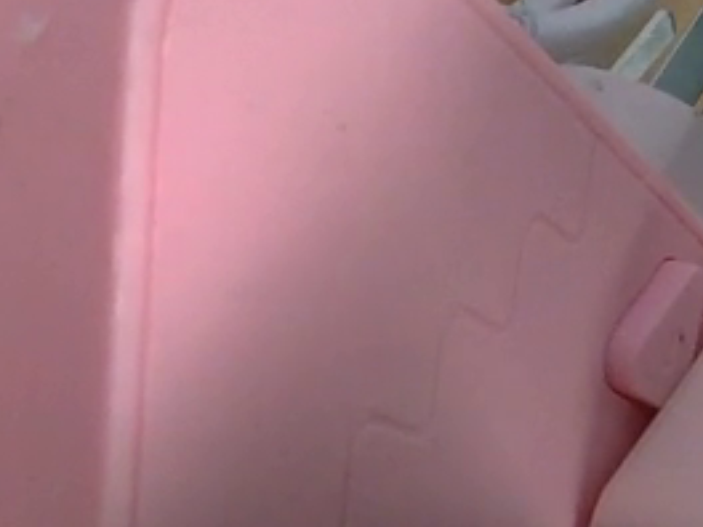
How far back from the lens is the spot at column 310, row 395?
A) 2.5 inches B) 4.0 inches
A)

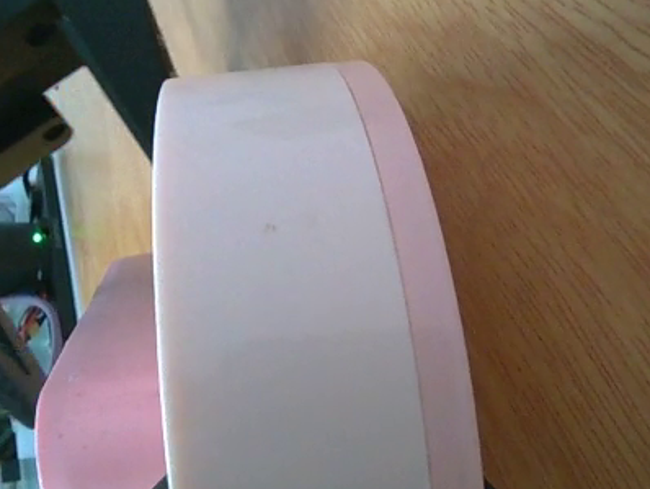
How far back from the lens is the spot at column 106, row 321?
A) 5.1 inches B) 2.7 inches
A)

